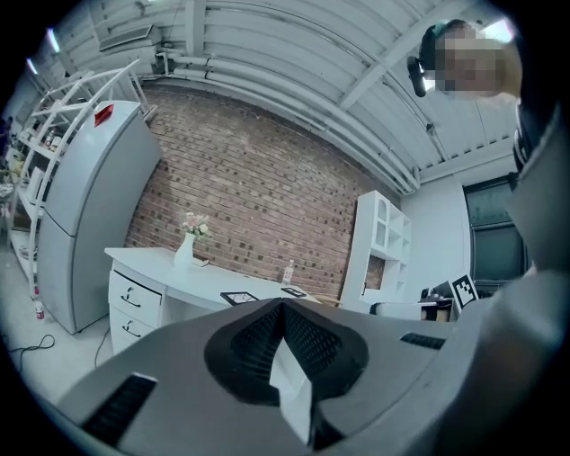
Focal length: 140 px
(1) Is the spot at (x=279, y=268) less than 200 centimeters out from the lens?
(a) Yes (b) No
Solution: a
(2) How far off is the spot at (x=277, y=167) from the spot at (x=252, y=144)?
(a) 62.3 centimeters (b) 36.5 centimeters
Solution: b
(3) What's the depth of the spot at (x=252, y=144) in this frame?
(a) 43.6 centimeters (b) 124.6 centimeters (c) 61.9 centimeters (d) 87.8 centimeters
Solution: b
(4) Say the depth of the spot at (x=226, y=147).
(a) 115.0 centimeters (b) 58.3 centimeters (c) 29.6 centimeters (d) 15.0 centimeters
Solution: a
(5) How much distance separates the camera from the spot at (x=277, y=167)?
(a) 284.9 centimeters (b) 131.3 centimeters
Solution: b
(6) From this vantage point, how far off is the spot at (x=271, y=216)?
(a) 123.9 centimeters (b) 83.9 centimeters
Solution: a
